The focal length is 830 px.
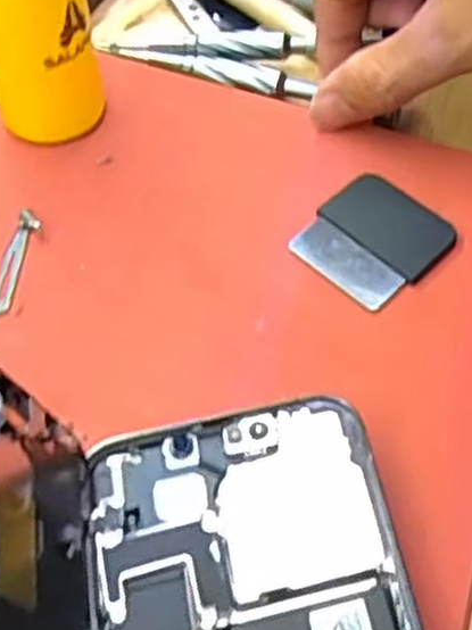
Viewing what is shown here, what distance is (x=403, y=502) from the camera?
0.212 metres

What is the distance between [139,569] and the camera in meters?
0.198

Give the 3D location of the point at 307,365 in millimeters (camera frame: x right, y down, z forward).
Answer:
(20, 14, 233)

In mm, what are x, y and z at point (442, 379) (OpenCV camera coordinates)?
(58, 18, 232)

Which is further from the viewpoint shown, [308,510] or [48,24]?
[48,24]

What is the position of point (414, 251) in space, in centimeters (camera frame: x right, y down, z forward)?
(5.5, -1.9, 25.4)

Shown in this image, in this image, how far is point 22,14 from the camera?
243 mm

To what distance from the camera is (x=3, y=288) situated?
253mm

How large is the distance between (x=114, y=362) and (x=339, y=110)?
0.114 metres

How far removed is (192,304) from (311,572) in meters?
0.085

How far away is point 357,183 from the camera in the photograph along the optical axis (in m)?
0.269

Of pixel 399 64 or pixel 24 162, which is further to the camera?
pixel 24 162

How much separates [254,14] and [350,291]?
0.142 metres

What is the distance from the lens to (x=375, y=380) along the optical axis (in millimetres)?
230

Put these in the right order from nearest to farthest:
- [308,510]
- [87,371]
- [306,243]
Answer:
[308,510] → [87,371] → [306,243]

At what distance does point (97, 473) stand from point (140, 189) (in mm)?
101

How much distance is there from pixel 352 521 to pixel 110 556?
0.055 m

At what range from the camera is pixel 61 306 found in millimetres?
249

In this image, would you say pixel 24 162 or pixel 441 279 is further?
pixel 24 162

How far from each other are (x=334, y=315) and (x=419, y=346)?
0.026 metres

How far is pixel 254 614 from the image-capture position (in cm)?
19.5

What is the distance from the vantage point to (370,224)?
0.260 meters

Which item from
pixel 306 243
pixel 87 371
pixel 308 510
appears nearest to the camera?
pixel 308 510
